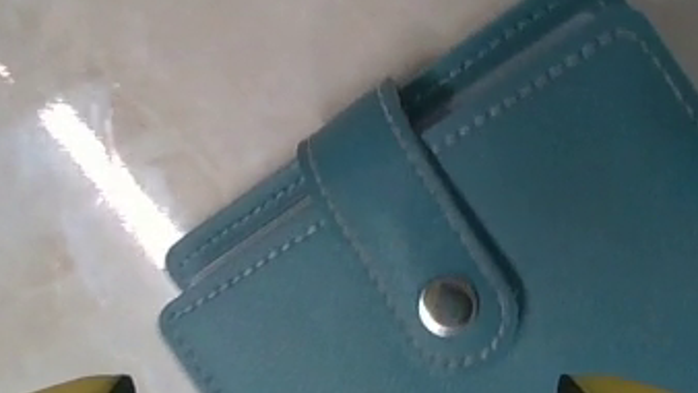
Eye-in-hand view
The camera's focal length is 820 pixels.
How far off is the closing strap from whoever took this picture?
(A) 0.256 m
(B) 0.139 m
B
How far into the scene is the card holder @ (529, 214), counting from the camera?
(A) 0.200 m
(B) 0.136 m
B
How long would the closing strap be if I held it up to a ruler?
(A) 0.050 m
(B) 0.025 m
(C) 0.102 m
A
